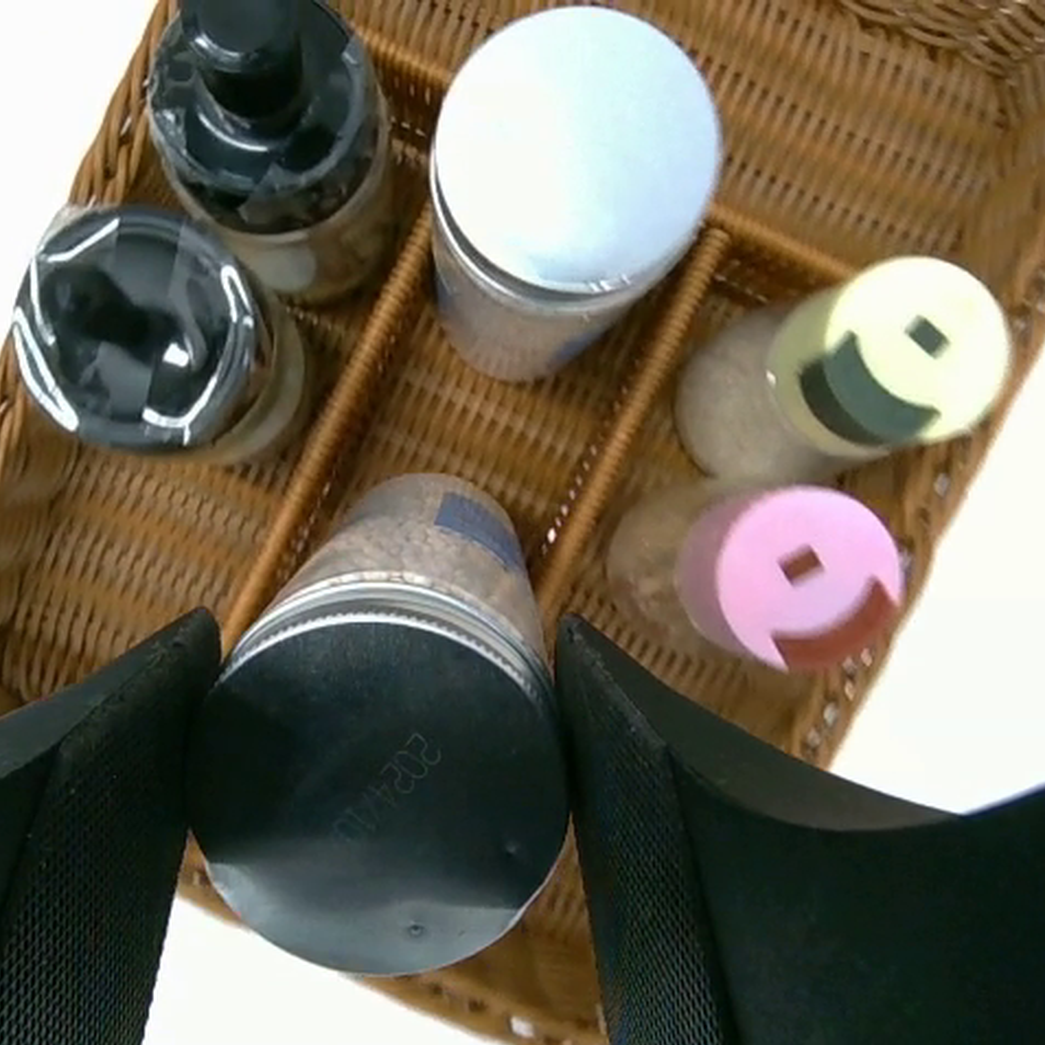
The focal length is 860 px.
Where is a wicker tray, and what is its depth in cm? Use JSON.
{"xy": [897, 125], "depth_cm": 31.2}
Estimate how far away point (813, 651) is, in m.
0.21
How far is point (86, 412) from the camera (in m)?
0.21
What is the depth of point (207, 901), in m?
0.28
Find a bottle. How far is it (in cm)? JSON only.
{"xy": [270, 115], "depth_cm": 20.1}
